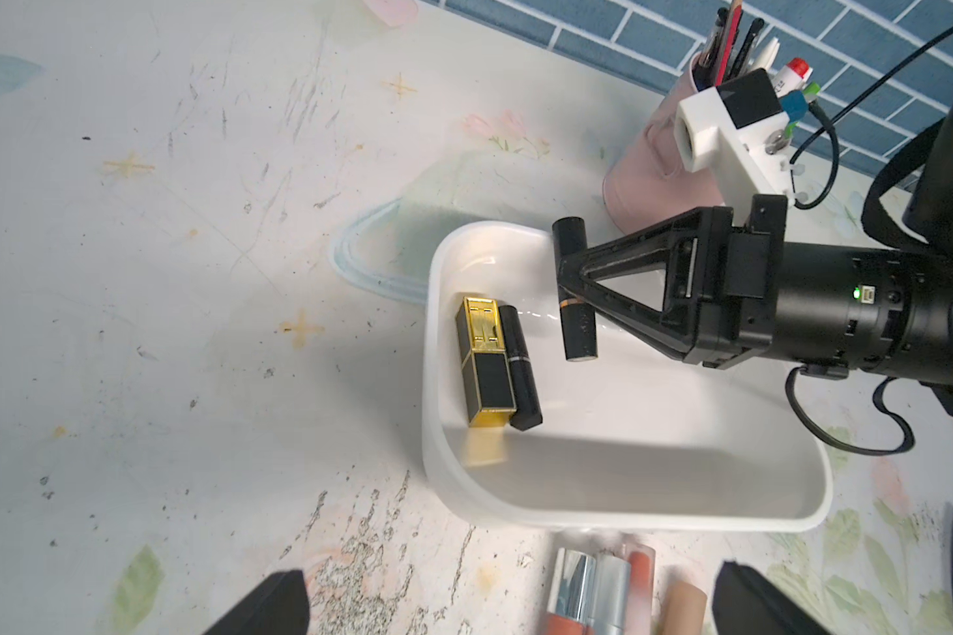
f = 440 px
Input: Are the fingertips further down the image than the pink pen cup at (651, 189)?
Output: yes
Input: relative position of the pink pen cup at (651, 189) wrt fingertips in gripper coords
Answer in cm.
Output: 11.6 centimetres to the right / 2.0 centimetres up / 30.1 centimetres forward
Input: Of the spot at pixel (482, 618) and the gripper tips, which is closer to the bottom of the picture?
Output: the spot at pixel (482, 618)
